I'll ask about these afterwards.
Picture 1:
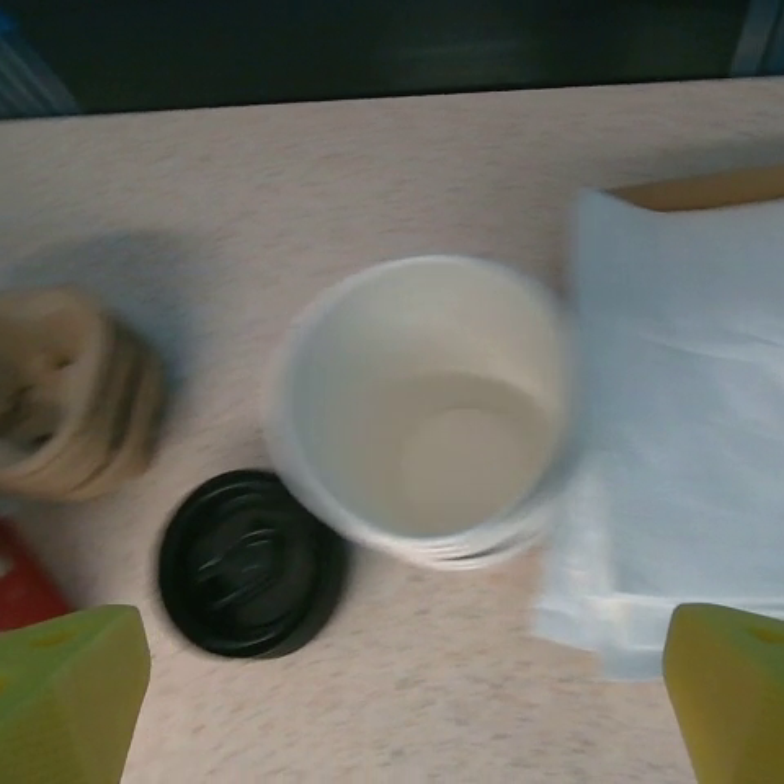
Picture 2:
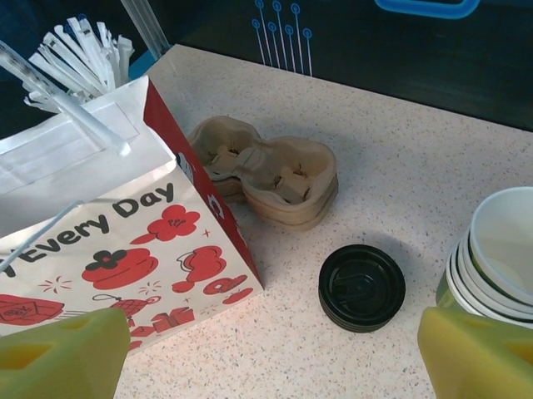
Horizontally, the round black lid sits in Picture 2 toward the right.
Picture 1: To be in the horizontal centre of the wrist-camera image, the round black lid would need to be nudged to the right.
